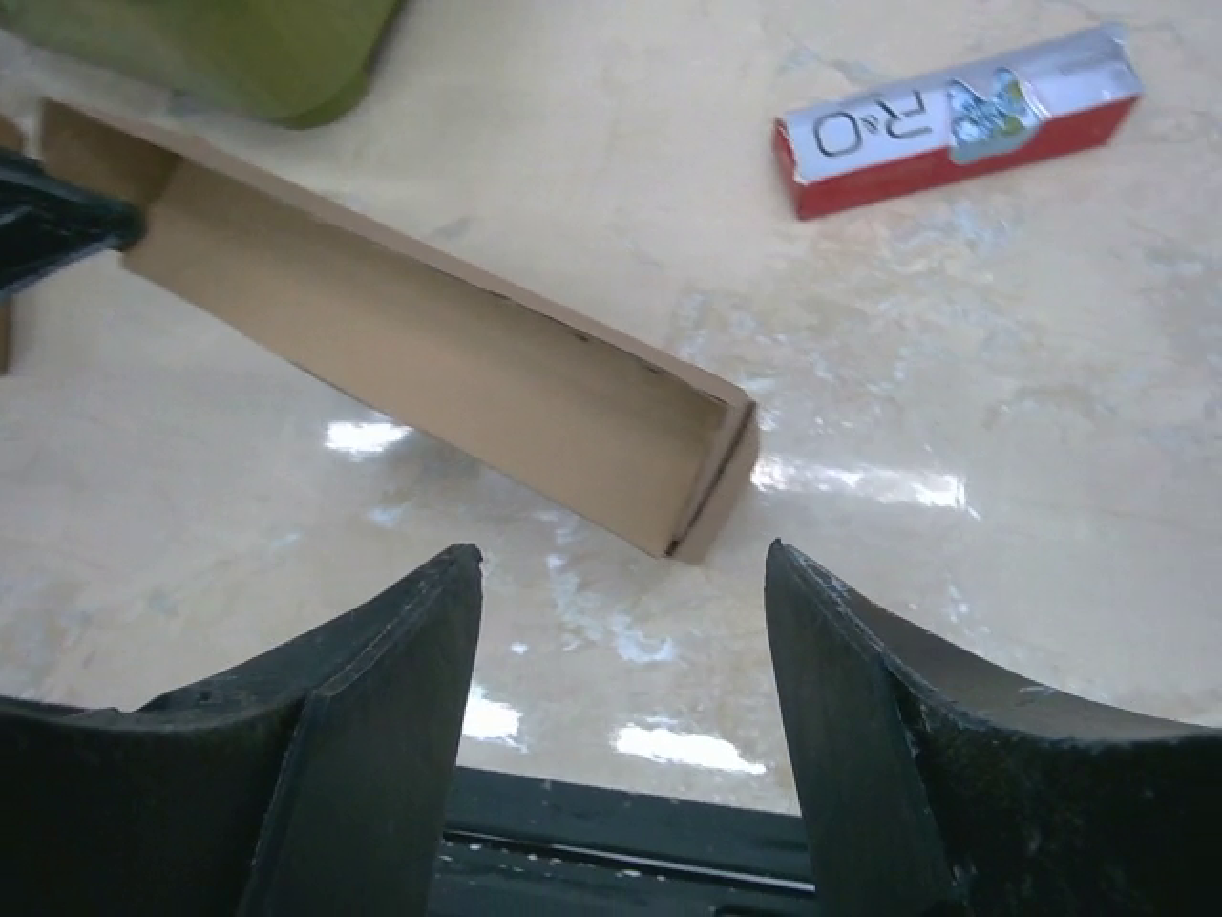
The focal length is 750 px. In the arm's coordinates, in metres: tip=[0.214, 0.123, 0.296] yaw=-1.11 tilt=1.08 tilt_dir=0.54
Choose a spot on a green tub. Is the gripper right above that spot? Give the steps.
Green tub: pixel (287, 62)
Spot straight below the gripper: (701, 598)
Offset right in the image ≈ -0.234 m
Offset up in the image ≈ 0.313 m
Image right, in the arm's axes = (cos(yaw), sin(yaw)) = (cos(-1.11), sin(-1.11)) = (0.445, -0.896)
Image up, in the arm's axes = (-sin(yaw), cos(yaw)) = (0.896, 0.445)
Move = offset right × image right + offset up × image up = -0.234 × (0.445, -0.896) + 0.313 × (0.896, 0.445) = (0.176, 0.349) m
Goal = tip + move = (0.214, 0.123) + (0.176, 0.349) = (0.390, 0.472) m
Length of the move = √(0.176² + 0.349²) = 0.391 m
Lined up (within 0.02 m)? 0.391 ≥ 0.02, so no
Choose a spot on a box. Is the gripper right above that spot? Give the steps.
Box: pixel (1045, 100)
Spot straight below the gripper: (701, 598)
Offset right in the image ≈ 0.195 m
Offset up in the image ≈ 0.263 m
Image right, in the arm's axes = (cos(yaw), sin(yaw)) = (cos(-1.11), sin(-1.11)) = (0.445, -0.896)
Image up, in the arm's axes = (-sin(yaw), cos(yaw)) = (0.896, 0.445)
Move = offset right × image right + offset up × image up = 0.195 × (0.445, -0.896) + 0.263 × (0.896, 0.445) = (0.322, -0.058) m
Goal = tip + move = (0.214, 0.123) + (0.322, -0.058) = (0.536, 0.065) m
Length of the move = √(0.322² + (-0.058)²) = 0.327 m
Lined up (within 0.02 m)? 0.327 ≥ 0.02, so no
